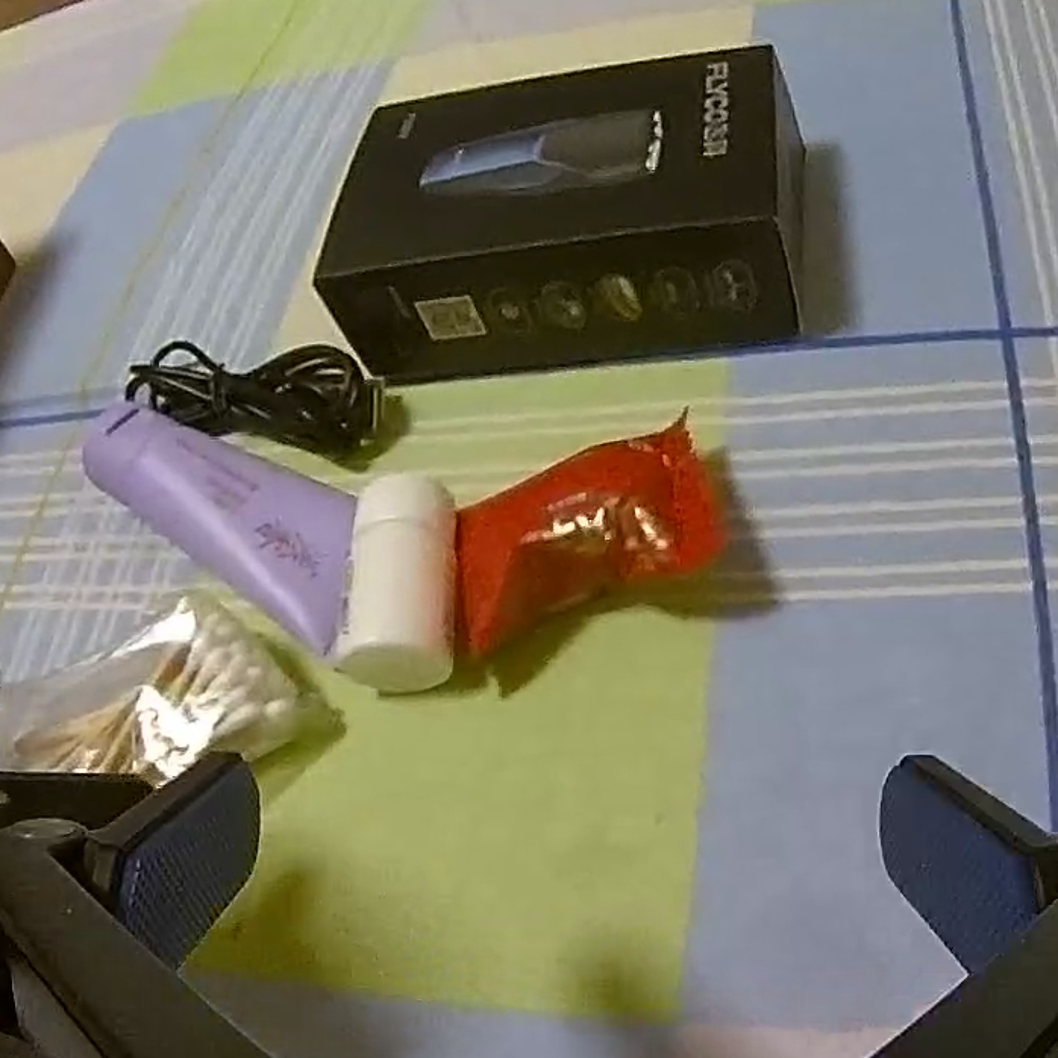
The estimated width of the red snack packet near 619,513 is 3 cm.
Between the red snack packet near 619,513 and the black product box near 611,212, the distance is 8 cm.
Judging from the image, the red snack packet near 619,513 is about 6 cm long.
